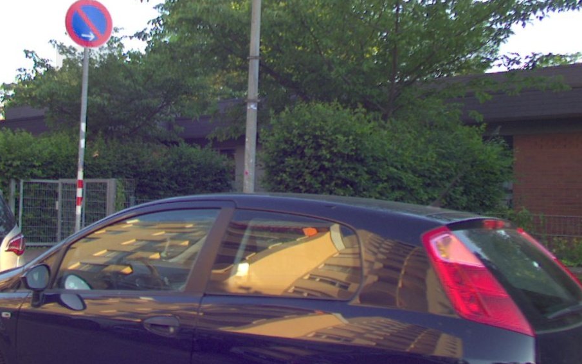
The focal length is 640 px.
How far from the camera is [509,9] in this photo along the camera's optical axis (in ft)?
35.3

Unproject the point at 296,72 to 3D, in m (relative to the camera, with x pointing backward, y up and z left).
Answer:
(-13.56, 2.22, -0.08)

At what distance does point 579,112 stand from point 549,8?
5099 millimetres

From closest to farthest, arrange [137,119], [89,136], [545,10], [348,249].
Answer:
[348,249]
[545,10]
[89,136]
[137,119]

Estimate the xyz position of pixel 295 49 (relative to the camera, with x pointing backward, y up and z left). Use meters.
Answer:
(-12.02, 2.39, -0.05)

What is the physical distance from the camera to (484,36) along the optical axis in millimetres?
11019

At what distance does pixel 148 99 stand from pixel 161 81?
115 centimetres

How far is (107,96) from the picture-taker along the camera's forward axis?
1485 cm

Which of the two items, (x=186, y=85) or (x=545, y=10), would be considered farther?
(x=186, y=85)

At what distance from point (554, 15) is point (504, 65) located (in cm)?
107

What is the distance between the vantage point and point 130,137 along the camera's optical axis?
17342 mm

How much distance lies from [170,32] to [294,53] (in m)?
2.78

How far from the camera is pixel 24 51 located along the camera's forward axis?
1631 cm

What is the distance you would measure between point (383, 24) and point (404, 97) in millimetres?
1391

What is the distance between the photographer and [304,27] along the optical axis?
991 centimetres

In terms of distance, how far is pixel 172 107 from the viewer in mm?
17018

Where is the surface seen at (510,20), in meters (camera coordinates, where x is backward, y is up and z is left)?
(-11.06, 2.52, -3.44)

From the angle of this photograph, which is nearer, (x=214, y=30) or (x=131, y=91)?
(x=214, y=30)

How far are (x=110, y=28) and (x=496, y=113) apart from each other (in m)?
11.7

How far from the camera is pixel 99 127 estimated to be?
54.2 ft

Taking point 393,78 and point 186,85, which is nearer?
point 393,78

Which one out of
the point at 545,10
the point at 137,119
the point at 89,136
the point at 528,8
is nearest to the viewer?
the point at 528,8

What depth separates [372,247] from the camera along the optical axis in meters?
3.78
